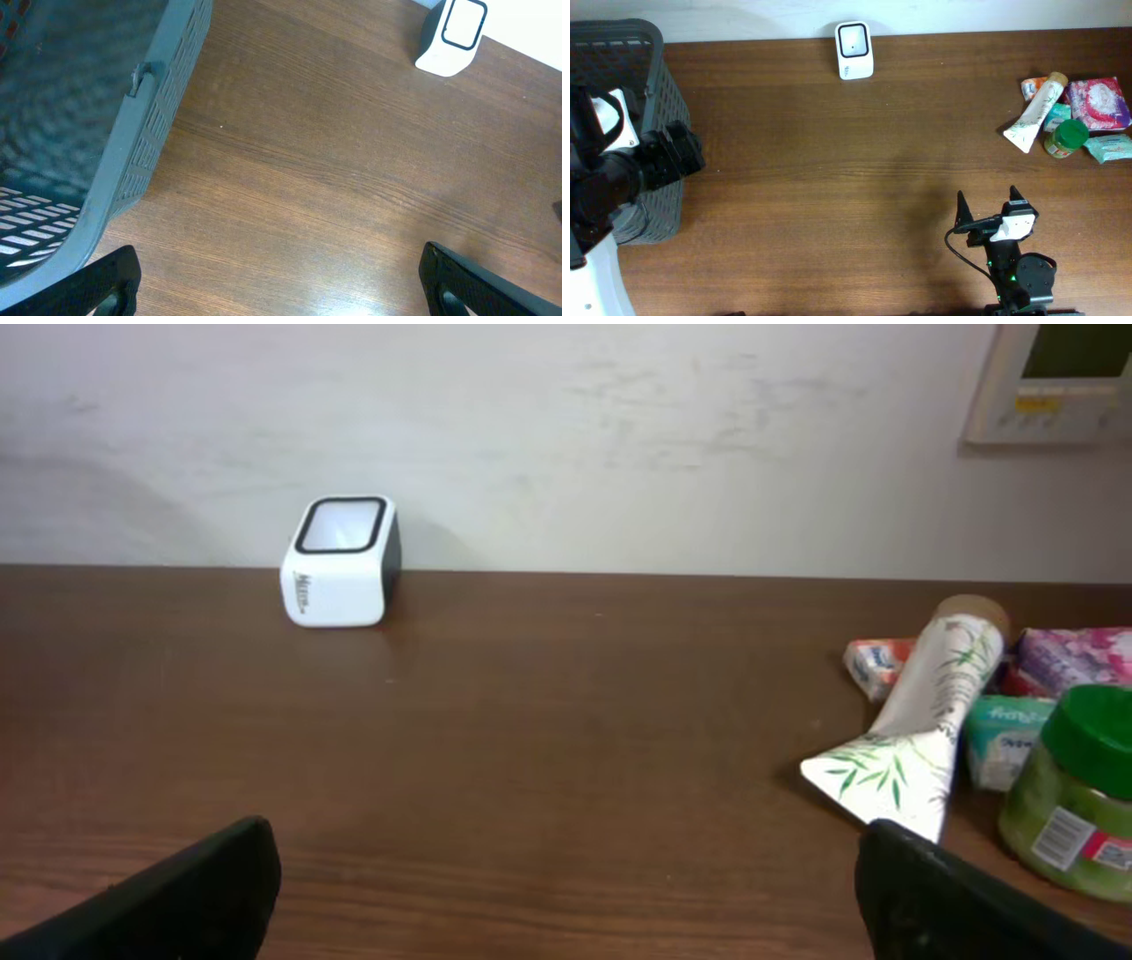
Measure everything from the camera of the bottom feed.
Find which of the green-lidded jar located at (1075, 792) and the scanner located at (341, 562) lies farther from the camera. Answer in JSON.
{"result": "scanner"}

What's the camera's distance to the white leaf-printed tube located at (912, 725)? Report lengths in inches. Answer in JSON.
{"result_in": 13.7}

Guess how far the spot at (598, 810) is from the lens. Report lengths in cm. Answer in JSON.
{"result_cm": 33.2}

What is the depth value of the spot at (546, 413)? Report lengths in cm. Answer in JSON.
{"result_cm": 56.2}

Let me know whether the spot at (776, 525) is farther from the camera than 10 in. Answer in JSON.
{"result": true}

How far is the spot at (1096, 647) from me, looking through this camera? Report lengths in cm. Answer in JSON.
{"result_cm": 37.4}

